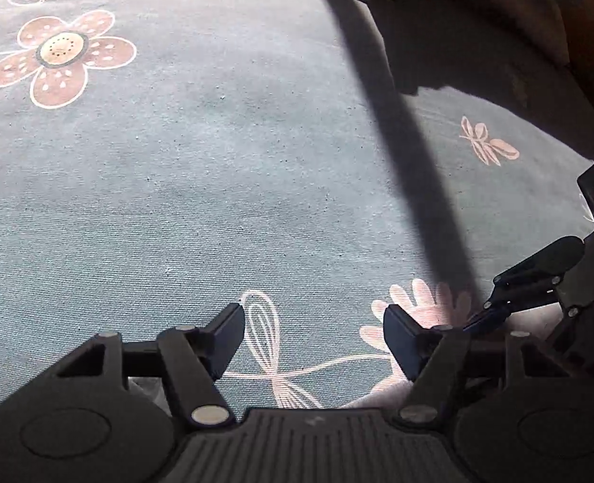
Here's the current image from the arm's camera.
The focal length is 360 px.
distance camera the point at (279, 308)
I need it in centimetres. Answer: 24.8 cm
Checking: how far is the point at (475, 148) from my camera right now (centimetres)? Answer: 40.5 cm
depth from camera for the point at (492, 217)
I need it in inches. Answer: 14.4 in
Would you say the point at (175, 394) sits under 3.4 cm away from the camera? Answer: No
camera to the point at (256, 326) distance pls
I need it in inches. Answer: 9.4 in
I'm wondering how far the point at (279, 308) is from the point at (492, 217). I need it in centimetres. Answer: 27.5 cm
